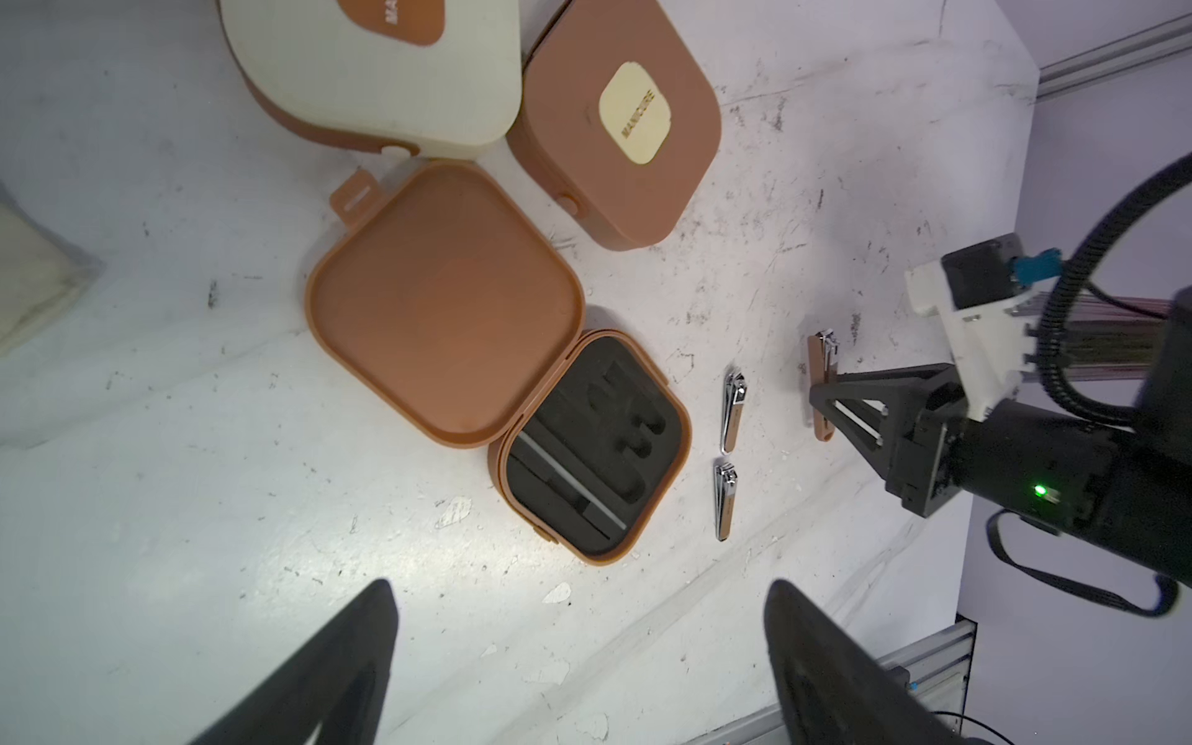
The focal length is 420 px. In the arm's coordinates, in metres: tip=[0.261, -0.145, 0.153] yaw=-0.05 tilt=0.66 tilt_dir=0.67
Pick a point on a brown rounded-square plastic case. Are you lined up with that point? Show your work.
Brown rounded-square plastic case: at (444, 298)
Spot straight below the gripper: (450, 461)
Gap right in the picture ~ -0.003 m
Gap up in the picture ~ 0.076 m
Picture right, in the arm's axes = (cos(yaw), sin(yaw)) = (cos(-0.05), sin(-0.05)) = (0.999, -0.050)
Picture up, in the arm's axes = (-sin(yaw), cos(yaw)) = (0.050, 0.999)
Move = gap right * picture right + gap up * picture up = -0.003 * (0.999, -0.050) + 0.076 * (0.050, 0.999) = (0.001, 0.076) m
New position = tip + move = (0.261, -0.145) + (0.001, 0.076) = (0.262, -0.069) m
Length of the move = sqrt(0.001**2 + 0.076**2) = 0.076 m
Lined up (within 0.02 m)? 0.076 >= 0.02, so no
